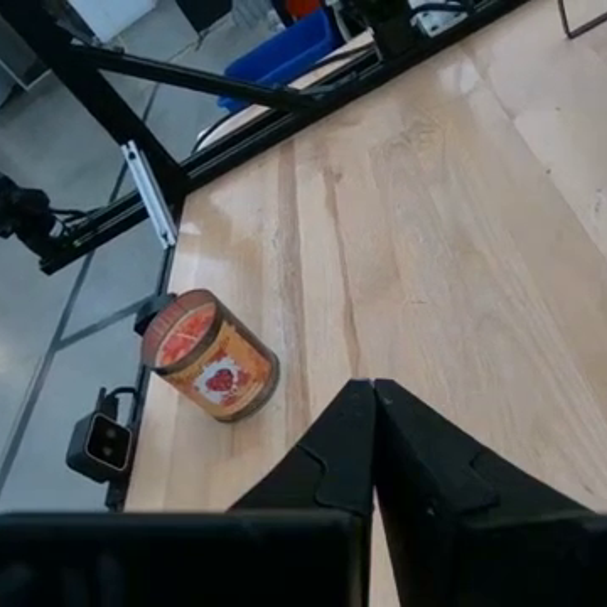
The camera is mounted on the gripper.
the orange-filled jar width: 0.07 metres
